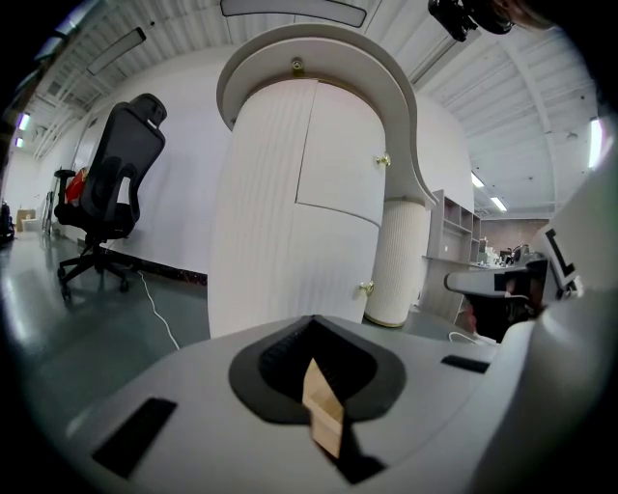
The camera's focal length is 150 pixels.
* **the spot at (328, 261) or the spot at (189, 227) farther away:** The spot at (189, 227).
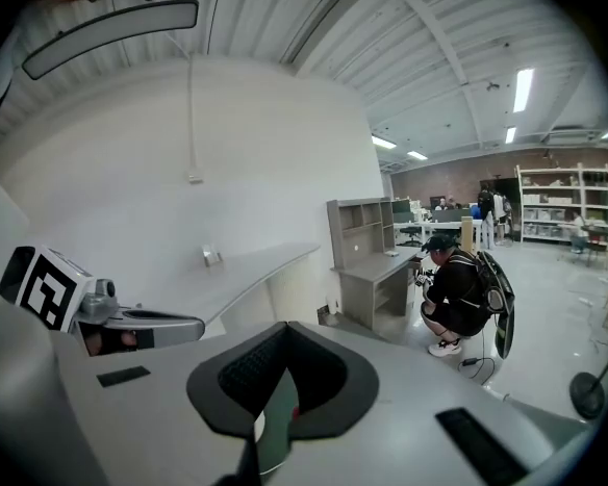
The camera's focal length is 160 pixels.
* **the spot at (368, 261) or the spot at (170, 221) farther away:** The spot at (368, 261).
